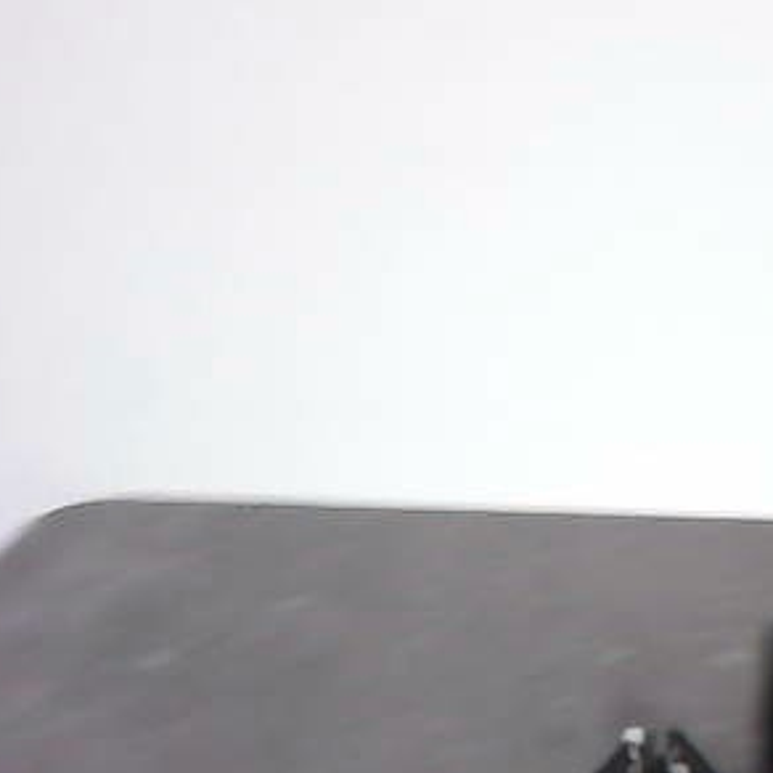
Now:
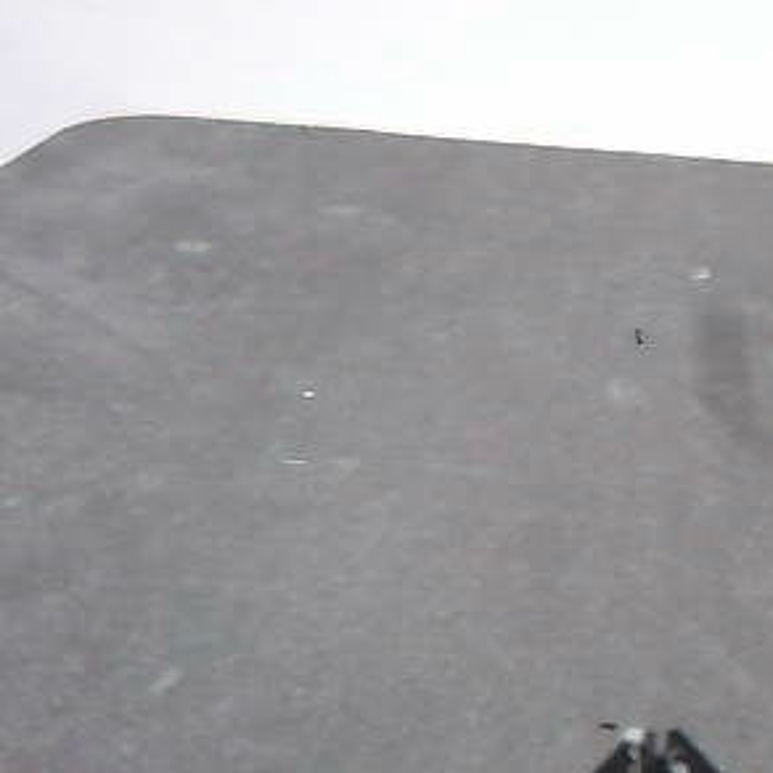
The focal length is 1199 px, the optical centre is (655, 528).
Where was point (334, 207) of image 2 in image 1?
[283, 599]
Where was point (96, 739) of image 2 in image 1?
out of view
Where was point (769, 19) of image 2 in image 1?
[671, 399]
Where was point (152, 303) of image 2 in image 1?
[113, 730]
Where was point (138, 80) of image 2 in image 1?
[104, 465]
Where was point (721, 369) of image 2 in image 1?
hidden
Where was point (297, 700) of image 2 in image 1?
out of view
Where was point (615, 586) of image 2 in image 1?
out of view
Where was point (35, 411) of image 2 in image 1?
out of view
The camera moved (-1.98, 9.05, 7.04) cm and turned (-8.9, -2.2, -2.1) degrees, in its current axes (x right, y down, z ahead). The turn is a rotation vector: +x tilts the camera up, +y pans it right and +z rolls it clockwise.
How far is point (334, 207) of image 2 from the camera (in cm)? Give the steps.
In image 1: (283, 599)
Lens distortion: small
Corrected for the turn = (283, 599) rotated by (8.9, 2.2, 2.1) degrees = (333, 400)
Shift in y = 400 − 207 = 193 px
Pixels from centre = 400 − 528 = -128 px
Depth = (focal length × move down − pixels from centre × move ahead) / shift = (1199 × 9.05 − (-128) × 7.04) / 193 = (10850.95 − (-901.12)) / 193 = 11752.07 / 193 = 60.9 cm
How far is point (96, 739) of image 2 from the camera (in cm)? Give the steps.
In image 1: out of view, so can't triangulate
Estimated depth ≈ 29.1 cm
